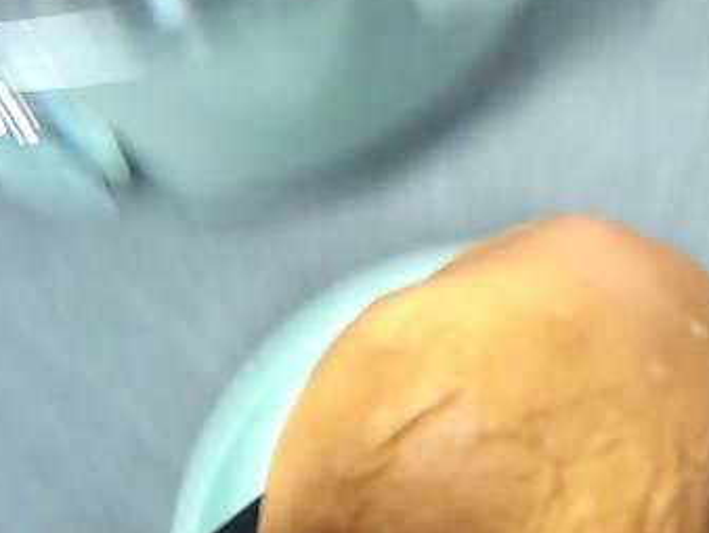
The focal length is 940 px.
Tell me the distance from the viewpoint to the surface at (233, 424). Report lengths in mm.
About 318 mm
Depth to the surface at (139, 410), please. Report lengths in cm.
About 35.1 cm
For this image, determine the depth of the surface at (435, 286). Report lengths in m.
About 0.107 m
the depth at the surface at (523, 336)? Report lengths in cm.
About 9.6 cm
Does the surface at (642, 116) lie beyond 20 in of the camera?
No
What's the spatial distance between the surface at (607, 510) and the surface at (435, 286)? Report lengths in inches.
About 1.3 in
